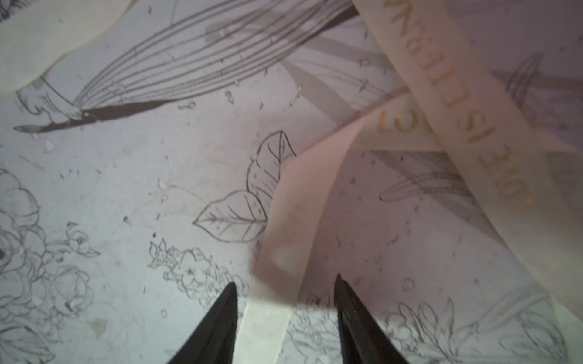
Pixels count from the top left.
Q: How far is the spot at column 283, row 348 away from the spot at column 426, row 128 (centimetres)? No need to be exact. Use a full sentence.
A: The 3D distance between the spot at column 283, row 348 and the spot at column 426, row 128 comes to 13 centimeters.
Q: What's the distance from my viewpoint to the spot at column 373, row 159 (centimetres)? No need to be exact. Use a full sentence.
A: Relative to the camera, the spot at column 373, row 159 sits at a depth of 10 centimeters.
Q: What's the as-the-crow-flies distance from the spot at column 373, row 159 to the spot at column 444, row 180 (centimetres)? No need to be exact. Use a full sentence.
A: The spot at column 444, row 180 lies at a distance from the spot at column 373, row 159 of about 3 centimeters.
